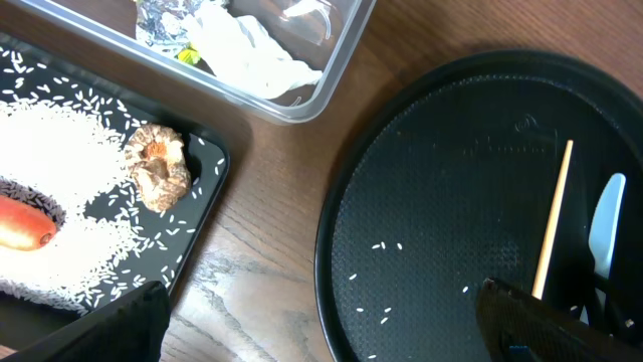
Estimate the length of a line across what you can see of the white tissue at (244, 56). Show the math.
Actual size ≈ 5.1 cm
Opposite edges: (224, 82), (266, 31)
Size in the image = sqrt((266 - 224)^2 + (82 - 31)^2) = 66 px
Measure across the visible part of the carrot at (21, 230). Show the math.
Actual size ≈ 3.0 cm
Opposite edges: (16, 248), (30, 206)
Size in the image = sqrt((30 - 16)^2 + (248 - 206)^2) = 44 px
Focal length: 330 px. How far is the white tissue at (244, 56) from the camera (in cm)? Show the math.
Distance from the camera = focal length * actual size / size in the image = 330 * 5.1 / 66 = 25.5 cm
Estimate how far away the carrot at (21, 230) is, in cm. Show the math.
Distance from the camera = focal length * actual size / size in the image = 330 * 3.0 / 44 = 22.5 cm
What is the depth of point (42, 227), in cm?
23.4
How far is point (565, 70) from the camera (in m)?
0.291
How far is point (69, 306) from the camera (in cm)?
24.9
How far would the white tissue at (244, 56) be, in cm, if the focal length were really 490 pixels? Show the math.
Distance from the camera = focal length * actual size / size in the image = 490 * 5.1 / 66 = 37.9 cm
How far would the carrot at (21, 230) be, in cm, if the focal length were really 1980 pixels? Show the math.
Distance from the camera = focal length * actual size / size in the image = 1980 * 3.0 / 44 = 135.0 cm
